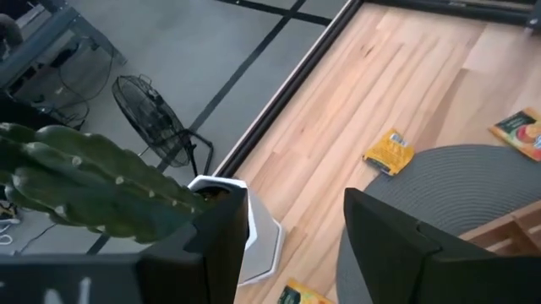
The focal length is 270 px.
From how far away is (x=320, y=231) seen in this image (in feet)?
1.398

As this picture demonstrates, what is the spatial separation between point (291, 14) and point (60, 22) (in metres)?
1.736

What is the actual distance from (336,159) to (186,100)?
168.9 cm

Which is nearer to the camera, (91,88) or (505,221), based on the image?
(505,221)

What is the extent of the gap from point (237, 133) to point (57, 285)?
5.393 feet

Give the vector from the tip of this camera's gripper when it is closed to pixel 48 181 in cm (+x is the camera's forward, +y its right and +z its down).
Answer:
(4.4, -13.7, -0.3)

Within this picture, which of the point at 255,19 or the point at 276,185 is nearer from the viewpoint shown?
the point at 276,185

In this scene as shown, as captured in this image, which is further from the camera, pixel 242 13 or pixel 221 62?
pixel 242 13

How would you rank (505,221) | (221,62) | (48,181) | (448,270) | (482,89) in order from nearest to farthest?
(448,270) → (48,181) → (505,221) → (482,89) → (221,62)

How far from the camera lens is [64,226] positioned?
176.9cm

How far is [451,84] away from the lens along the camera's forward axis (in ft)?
1.537

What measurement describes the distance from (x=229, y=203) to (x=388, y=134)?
42.4 cm

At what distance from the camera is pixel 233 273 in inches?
3.27

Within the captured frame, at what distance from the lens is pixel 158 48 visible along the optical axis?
2370 mm

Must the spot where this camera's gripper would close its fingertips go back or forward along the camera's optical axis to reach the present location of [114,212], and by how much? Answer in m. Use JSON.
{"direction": "forward", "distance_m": 0.078}

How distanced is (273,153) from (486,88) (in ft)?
1.228

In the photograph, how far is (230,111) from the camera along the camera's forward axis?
1765 mm

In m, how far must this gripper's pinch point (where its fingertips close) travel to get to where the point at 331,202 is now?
0.348

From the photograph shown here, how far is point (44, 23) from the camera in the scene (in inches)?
79.51

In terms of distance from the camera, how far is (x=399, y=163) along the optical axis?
423 millimetres

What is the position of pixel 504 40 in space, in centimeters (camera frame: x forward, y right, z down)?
(47.4, 40.6, -19.9)

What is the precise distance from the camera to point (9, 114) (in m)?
1.704

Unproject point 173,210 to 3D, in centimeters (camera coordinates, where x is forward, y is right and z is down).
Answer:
(23.7, -8.6, 4.9)

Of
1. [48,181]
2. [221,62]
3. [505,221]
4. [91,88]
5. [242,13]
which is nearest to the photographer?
[48,181]

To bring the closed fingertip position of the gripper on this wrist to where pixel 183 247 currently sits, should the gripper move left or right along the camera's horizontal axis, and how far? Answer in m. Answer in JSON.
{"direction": "left", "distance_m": 0.030}

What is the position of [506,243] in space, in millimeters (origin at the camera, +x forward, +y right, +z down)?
(333, 288, 110)

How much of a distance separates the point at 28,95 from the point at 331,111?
9.769 feet
